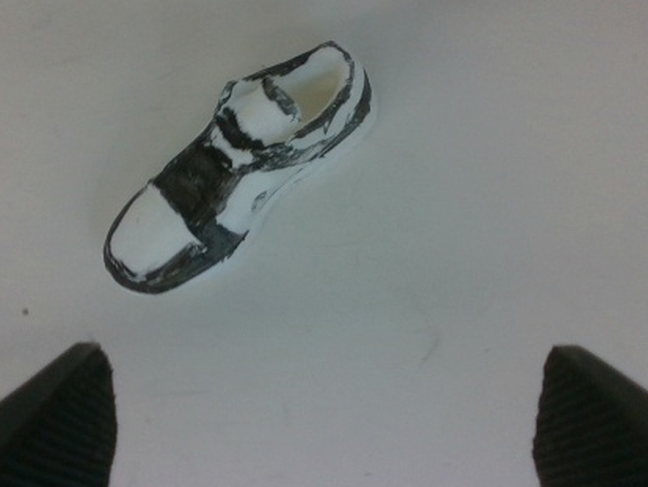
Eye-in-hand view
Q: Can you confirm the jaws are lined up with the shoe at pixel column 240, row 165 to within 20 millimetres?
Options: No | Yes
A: No
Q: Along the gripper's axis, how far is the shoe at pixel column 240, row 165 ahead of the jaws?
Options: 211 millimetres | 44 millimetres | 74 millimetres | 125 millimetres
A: 211 millimetres
